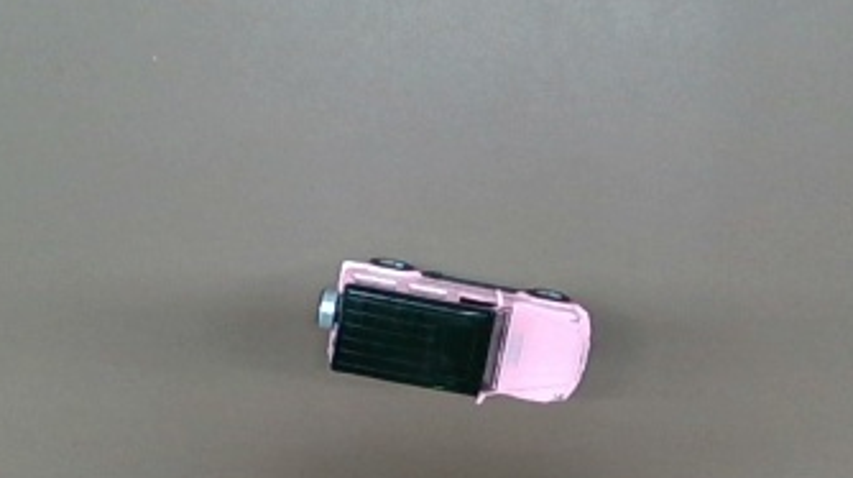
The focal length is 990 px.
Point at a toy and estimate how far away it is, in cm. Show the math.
Location: (425, 328)
Edges: (321, 308), (584, 358)
Size in pixels = √((584 − 321)² + (358 − 308)²) = 268 px
Real size ≈ 12.8 cm
Distance from the camera = focal length × real size ÷ size in pixels = 990 × 12.8 ÷ 268 = 47.3 cm
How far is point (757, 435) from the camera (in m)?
0.524
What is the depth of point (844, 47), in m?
0.487
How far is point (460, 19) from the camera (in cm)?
48.3
